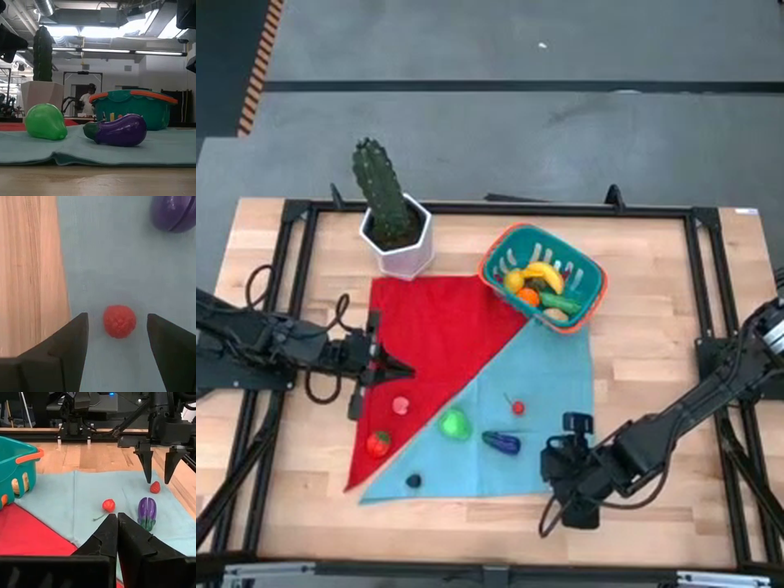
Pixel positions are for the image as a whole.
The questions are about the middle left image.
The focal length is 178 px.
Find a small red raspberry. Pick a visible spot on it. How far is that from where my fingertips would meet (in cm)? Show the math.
Where the fingertips would meet: pixel (121, 323), depth ≈ 10.9 cm
Small red raspberry: pixel (119, 320), depth ≈ 10.7 cm
Forward = object depth - fingertip depth = 10.7 - 10.9 = -0.2 cm
Right of the fingertips ≈ -0.2 cm
Down from the fingertips ≈ -0.2 cm
Distance = sqrt(forward^2 + right^2 + down^2) = sqrt((-0.2)^2 + (-0.2)^2 + (-0.2)^2) = 0.3 cm
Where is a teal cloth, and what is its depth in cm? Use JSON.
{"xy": [148, 277], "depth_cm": 13.0}
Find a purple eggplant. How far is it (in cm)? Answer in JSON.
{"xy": [177, 212], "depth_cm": 10.7}
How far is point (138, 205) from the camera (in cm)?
13.6
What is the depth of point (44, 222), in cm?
13.7
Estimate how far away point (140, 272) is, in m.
0.131
